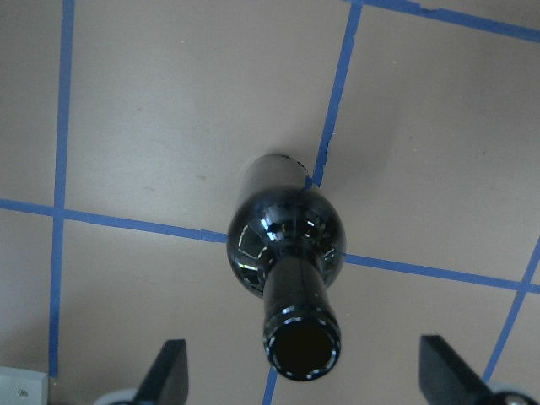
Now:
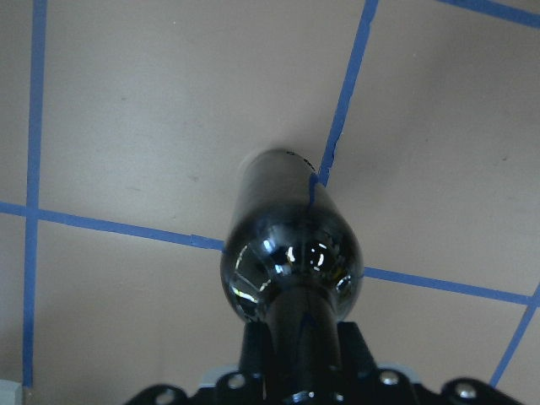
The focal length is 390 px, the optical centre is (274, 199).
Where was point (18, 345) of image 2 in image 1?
[44, 337]
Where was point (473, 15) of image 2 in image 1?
[446, 25]
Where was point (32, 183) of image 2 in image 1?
[59, 186]
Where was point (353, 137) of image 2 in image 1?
[344, 137]
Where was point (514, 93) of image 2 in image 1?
[488, 92]
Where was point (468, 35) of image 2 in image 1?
[442, 42]
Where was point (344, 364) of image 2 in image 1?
on the gripper
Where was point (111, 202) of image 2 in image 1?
[129, 201]
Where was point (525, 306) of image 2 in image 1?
[515, 291]
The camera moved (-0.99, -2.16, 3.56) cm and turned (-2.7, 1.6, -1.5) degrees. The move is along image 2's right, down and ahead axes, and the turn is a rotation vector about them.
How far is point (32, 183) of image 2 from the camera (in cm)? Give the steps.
Match in image 1: (59, 186)
Lens distortion: small
Without the rotation = (59, 186) rotated by (2.7, -1.6, 1.5) degrees = (45, 161)
Shift in y = 161 - 183 = -22 px
Pixels from centre = 161 - 199 = -38 px
Depth = (focal length * move down - pixels from centre * move ahead) / shift = (390 * (-2.16) - (-38) * 3.56) / (-22) = (-842.4 - (-135.28)) / (-22) = -707.12 / (-22) = 32.1 cm
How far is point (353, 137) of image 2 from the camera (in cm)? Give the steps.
Match in image 1: (344, 137)
Lens distortion: small
Without the rotation = (344, 137) rotated by (2.7, -1.6, 1.5) degrees = (335, 120)
Shift in x = 335 - 353 = -18 px
Pixels from centre = 335 - 274 = 61 px
Depth = (focal length * move right - pixels from centre * move ahead) / shift = (390 * (-0.99) - 61 * 3.56) / (-18) = (-386.1 - 217.16) / (-18) = -603.26 / (-18) = 33.5 cm
